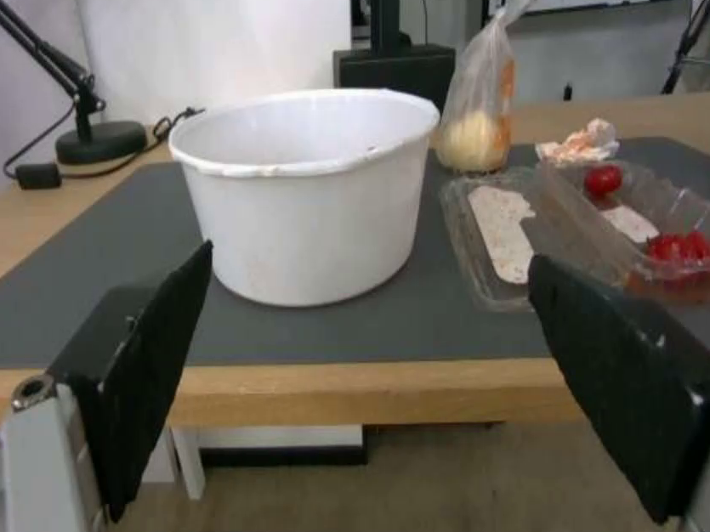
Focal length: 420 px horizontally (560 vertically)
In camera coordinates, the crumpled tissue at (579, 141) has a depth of 20.6 inches.
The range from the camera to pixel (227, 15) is 32.2 inches.
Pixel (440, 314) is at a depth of 12.1 inches.
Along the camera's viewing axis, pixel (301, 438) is 48.8 inches out.
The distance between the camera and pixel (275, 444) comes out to 49.0 inches.
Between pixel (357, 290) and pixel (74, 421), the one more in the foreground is pixel (74, 421).
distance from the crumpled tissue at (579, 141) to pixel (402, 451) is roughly 37.1 inches
